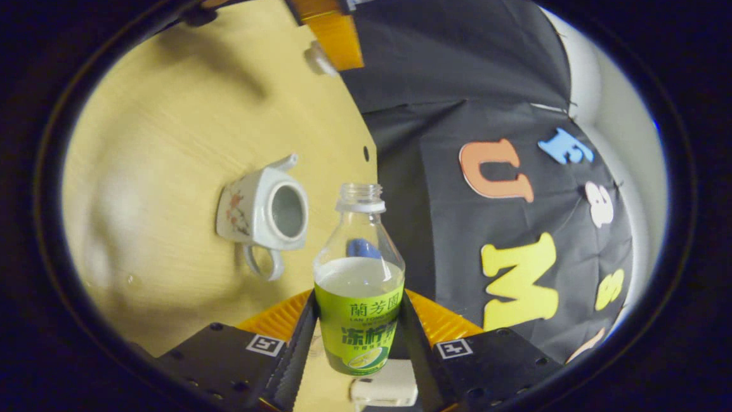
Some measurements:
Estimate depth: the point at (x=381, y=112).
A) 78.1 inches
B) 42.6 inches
B) 42.6 inches
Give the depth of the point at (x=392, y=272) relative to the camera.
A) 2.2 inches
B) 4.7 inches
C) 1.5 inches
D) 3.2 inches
B) 4.7 inches
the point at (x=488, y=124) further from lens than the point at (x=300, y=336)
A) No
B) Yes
B) Yes
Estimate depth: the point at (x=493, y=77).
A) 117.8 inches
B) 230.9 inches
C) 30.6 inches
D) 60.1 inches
C) 30.6 inches
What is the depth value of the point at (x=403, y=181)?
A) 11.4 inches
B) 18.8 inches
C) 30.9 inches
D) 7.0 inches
C) 30.9 inches
